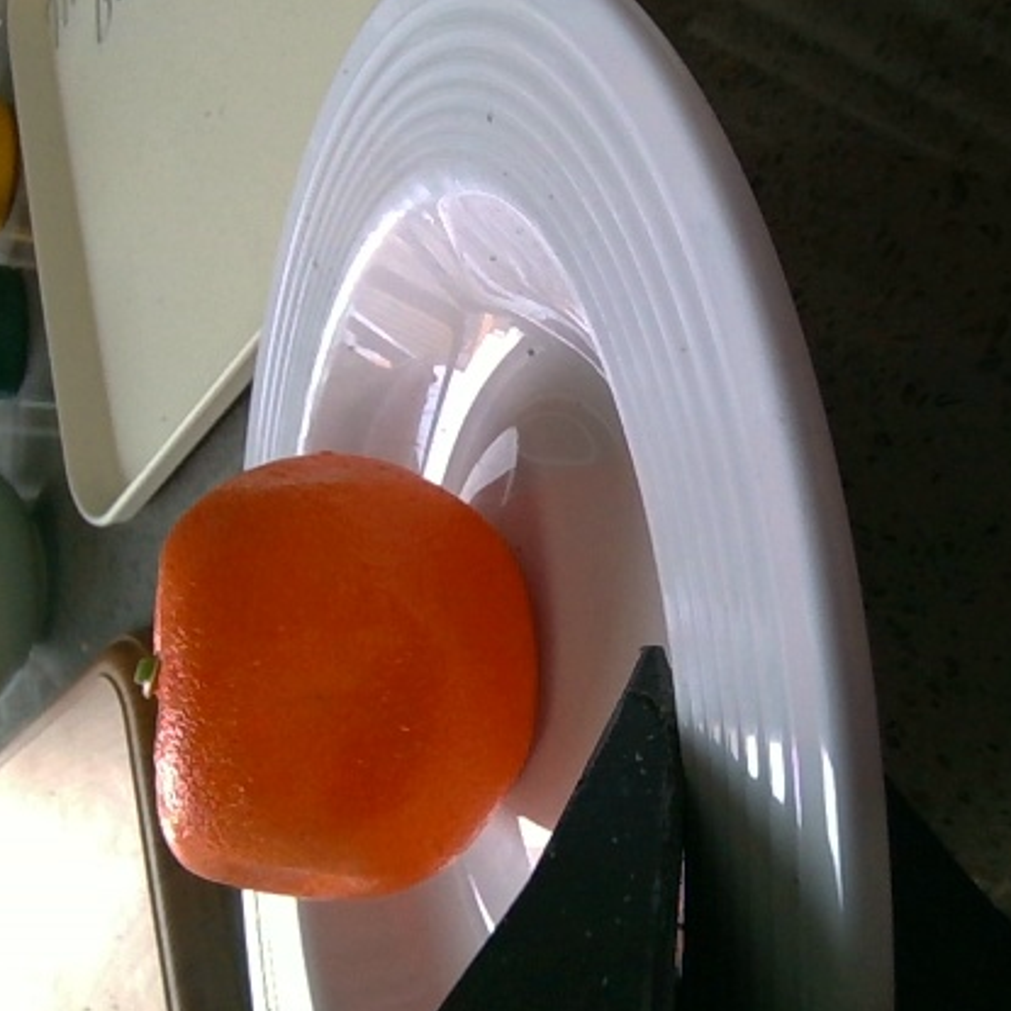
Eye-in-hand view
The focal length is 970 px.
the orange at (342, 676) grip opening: 58 mm.
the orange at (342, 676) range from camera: 141 mm.
